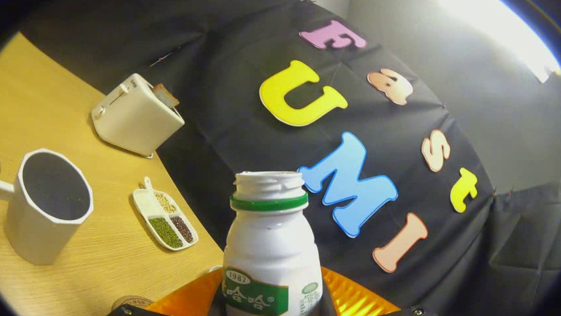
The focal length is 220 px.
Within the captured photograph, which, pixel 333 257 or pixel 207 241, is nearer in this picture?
pixel 207 241

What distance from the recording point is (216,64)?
989 mm

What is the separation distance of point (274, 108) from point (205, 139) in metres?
0.331

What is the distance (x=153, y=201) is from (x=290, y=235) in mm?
497

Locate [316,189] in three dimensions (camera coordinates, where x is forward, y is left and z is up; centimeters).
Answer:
(81.6, -14.2, -13.9)

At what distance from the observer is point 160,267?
0.299m

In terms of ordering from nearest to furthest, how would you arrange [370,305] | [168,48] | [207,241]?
[370,305] → [207,241] → [168,48]

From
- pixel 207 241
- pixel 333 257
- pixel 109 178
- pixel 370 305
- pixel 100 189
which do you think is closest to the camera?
pixel 370 305

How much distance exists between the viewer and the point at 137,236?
0.320 metres

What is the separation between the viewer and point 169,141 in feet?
2.852

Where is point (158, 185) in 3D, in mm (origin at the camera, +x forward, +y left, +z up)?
(630, 405, -93)

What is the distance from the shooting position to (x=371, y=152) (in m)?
0.878

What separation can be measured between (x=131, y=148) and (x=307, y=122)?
0.690 m

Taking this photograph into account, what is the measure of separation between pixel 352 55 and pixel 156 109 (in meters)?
1.064

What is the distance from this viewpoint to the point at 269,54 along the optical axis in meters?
1.028

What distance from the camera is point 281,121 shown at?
35.58 inches

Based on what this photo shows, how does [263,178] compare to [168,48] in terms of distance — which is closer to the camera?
[263,178]

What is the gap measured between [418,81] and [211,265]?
4.837 ft

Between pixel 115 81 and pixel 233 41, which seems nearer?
pixel 115 81

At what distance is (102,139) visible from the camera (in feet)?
1.502

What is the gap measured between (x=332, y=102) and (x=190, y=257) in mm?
888

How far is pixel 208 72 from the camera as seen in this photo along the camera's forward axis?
0.972 m

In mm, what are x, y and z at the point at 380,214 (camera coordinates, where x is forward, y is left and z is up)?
(802, -418, -260)
